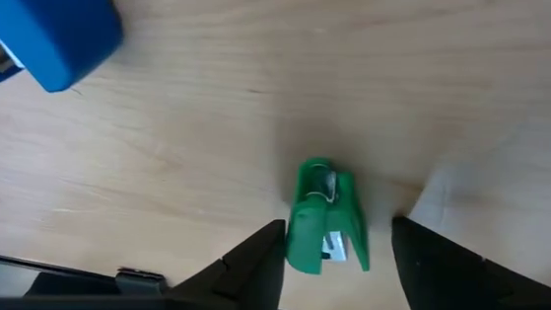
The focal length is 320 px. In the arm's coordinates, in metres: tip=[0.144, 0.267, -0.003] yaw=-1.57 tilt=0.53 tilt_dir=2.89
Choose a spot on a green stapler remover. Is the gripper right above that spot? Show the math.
Green stapler remover: at (326, 231)
Spot straight below the gripper: (338, 229)
Offset right in the image: about -0.004 m
Offset up in the image: about 0.016 m
Image right, in the arm's axes = (cos(yaw), sin(yaw)) = (cos(-1.57), sin(-1.57)) = (0.001, -1.000)
Image up, in the arm's axes = (-sin(yaw), cos(yaw)) = (1.000, 0.001)
Move = offset right * image right + offset up * image up = -0.004 * (0.001, -1.000) + 0.016 * (1.000, 0.001) = (0.016, 0.004) m
New position = tip + move = (0.144, 0.267) + (0.016, 0.004) = (0.160, 0.271) m
Length of the move = sqrt(0.016^2 + 0.004^2) = 0.016 m
Lined up (within 0.02 m)? 0.016 < 0.02, so yes
